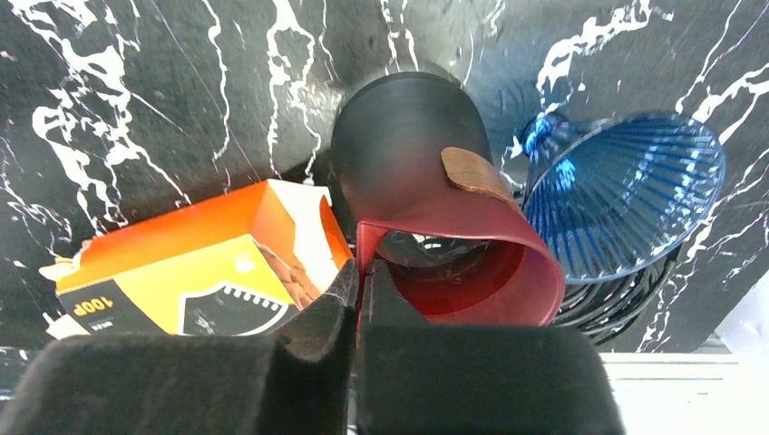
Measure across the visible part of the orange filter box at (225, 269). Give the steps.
True span ≈ 17.1 cm
Endpoints: (76, 320), (340, 231)
Span in pixels = √((340 - 76)² + (320 - 231)²) = 279 px
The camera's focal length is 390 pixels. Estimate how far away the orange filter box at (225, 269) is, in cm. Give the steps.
Depth = focal length · true span / span in pixels = 390 · 17.1 / 279 = 23.9 cm
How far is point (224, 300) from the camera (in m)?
0.235
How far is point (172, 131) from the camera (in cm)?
22.8
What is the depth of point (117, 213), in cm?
25.9
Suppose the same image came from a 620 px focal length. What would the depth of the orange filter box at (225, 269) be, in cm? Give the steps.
Depth = focal length · true span / span in pixels = 620 · 17.1 / 279 = 38.0 cm
